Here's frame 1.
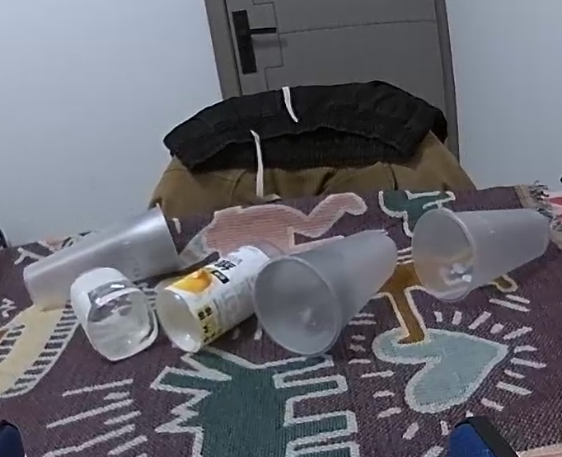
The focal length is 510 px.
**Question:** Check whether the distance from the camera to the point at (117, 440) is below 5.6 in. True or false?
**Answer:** false

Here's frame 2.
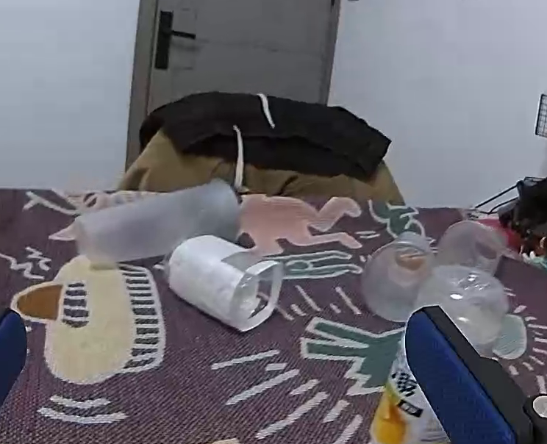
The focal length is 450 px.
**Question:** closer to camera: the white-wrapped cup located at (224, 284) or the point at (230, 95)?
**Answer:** white-wrapped cup located at (224, 284)

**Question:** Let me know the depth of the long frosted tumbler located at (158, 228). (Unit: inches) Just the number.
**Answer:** 19.8

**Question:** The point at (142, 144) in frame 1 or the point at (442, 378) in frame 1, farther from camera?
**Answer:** point at (142, 144) in frame 1

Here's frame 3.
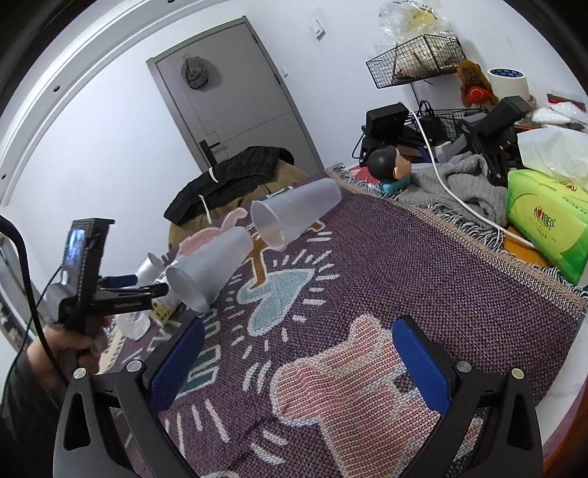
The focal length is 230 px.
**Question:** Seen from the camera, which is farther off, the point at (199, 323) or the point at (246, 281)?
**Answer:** point at (246, 281)

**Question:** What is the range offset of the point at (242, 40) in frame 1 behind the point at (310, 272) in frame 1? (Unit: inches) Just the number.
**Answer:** 54.0

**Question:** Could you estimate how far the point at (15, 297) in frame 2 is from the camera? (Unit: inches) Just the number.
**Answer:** 14.8

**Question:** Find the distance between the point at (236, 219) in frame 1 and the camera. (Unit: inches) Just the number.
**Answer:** 26.4

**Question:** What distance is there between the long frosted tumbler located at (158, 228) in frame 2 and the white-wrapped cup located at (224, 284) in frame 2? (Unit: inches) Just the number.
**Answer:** 5.9

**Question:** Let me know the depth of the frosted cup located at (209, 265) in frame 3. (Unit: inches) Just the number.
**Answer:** 12.1

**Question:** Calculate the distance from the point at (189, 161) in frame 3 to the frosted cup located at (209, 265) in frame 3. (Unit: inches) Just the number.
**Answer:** 61.5

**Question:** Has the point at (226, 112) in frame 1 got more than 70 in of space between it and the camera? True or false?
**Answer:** false

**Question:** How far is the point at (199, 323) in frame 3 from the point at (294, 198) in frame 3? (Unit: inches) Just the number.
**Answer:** 10.6

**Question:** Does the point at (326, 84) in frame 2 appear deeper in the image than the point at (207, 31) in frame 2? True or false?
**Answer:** true

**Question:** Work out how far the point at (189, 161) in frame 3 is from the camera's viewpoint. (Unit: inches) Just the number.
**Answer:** 59.1

